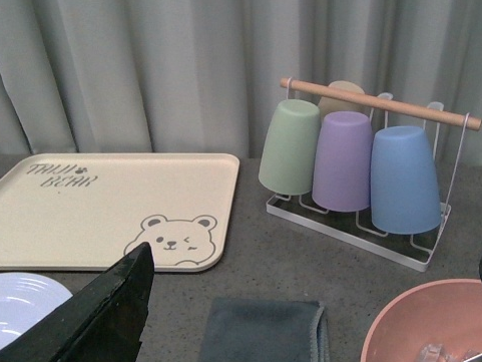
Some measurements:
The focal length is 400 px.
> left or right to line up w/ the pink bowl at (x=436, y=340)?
Right
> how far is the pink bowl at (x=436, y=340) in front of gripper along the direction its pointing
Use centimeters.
Approximately 15 cm
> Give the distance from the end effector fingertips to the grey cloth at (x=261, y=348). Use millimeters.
Approximately 318 mm
